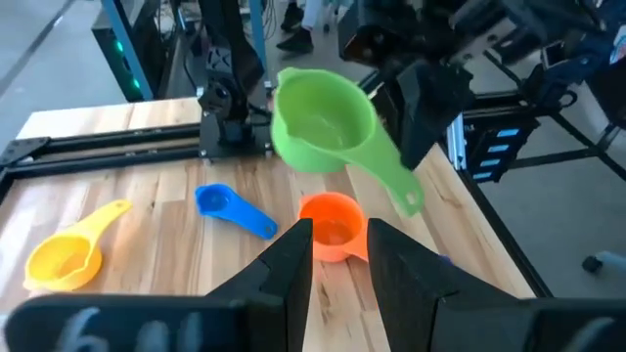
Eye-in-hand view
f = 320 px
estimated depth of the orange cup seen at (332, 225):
45.5 centimetres.
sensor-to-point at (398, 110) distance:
26.3 centimetres.
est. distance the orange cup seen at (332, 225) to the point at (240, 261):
13.7 centimetres.
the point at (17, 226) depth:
46.0 centimetres.
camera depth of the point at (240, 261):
43.0 centimetres.
